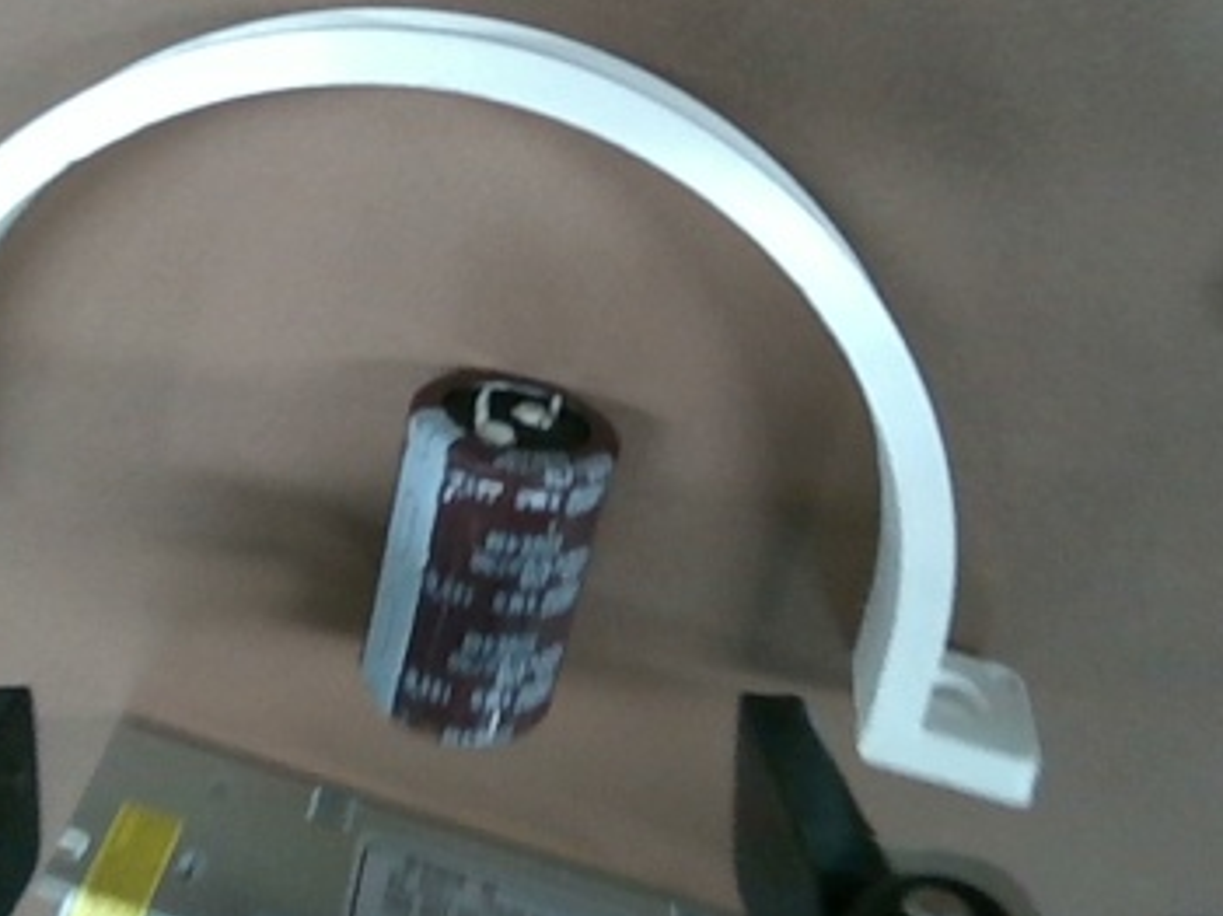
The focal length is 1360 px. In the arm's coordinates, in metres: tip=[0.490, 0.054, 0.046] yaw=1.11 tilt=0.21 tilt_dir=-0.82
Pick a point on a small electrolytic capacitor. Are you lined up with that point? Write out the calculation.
Small electrolytic capacitor: pixel (494, 554)
Spot straight below the gripper: (408, 661)
Offset right in the image: about 0.012 m
Offset up in the image: about 0.017 m
Image right, in the arm's axes = (cos(yaw), sin(yaw)) = (cos(1.11), sin(1.11)) = (0.445, 0.896)
Image up, in the arm's axes = (-sin(yaw), cos(yaw)) = (-0.896, 0.445)
Move = offset right * image right + offset up * image up = 0.012 * (0.445, 0.896) + 0.017 * (-0.896, 0.445) = (-0.010, 0.018) m
Goal = tip + move = (0.490, 0.054) + (-0.010, 0.018) = (0.480, 0.072) m
Length of the move = sqrt((-0.010)^2 + 0.018^2) = 0.021 m
Lined up (within 0.02 m)? 0.021 >= 0.02, so no
